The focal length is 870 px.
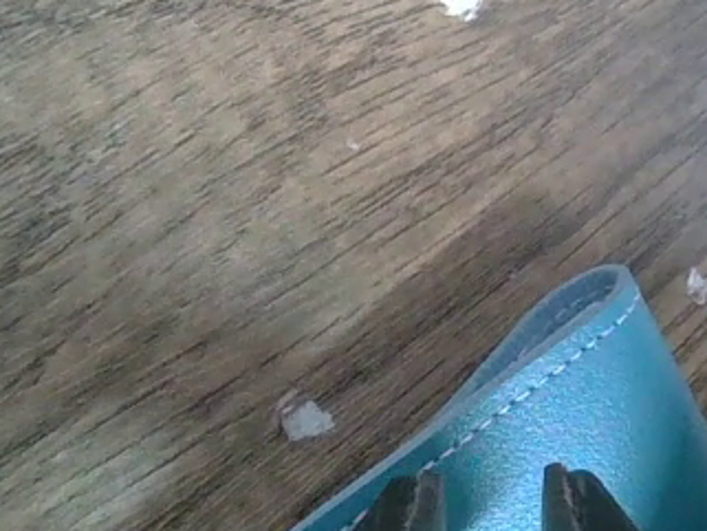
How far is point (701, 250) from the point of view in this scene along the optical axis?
0.147 meters

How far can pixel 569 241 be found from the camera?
13.2 centimetres

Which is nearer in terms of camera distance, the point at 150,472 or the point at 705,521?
the point at 150,472

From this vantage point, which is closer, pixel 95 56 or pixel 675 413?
pixel 95 56

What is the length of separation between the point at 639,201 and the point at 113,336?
0.086 metres

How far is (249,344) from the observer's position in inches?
4.22

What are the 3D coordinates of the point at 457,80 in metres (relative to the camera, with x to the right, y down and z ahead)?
(0.015, -0.027, 0.122)

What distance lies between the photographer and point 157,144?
10.2 cm

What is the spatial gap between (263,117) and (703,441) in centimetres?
7.9

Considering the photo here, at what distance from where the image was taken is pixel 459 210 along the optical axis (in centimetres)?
12.2

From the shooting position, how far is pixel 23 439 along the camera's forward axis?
0.314ft

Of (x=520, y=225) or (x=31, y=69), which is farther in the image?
(x=520, y=225)

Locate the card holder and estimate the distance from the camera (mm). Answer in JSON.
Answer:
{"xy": [595, 419], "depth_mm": 112}

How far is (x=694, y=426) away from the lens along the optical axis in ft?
0.403

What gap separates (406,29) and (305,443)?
0.057m

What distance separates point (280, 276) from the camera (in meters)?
0.109

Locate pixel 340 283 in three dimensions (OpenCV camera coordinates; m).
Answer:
(-0.001, 0.002, 0.113)
